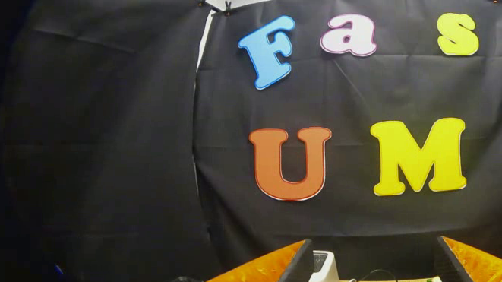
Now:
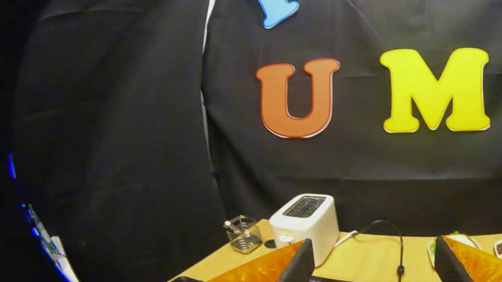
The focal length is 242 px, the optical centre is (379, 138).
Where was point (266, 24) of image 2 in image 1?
[258, 85]
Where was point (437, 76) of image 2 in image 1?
[420, 145]
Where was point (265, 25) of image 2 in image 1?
[257, 85]
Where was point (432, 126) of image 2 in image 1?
[416, 188]
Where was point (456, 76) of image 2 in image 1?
[437, 144]
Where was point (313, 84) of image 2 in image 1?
[306, 152]
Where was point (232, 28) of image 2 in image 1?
[222, 83]
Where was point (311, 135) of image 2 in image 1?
[306, 198]
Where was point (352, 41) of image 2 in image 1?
[342, 109]
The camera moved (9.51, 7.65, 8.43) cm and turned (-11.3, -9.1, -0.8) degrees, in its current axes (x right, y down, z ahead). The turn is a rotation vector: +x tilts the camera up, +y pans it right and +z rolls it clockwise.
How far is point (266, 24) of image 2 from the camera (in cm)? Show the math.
Match in image 1: (258, 85)
Lens distortion: too large to triangulate
Estimated depth ≈ 74.8 cm
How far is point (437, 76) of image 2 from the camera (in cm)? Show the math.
Match in image 1: (420, 145)
Lens distortion: too large to triangulate
Estimated depth ≈ 71.1 cm
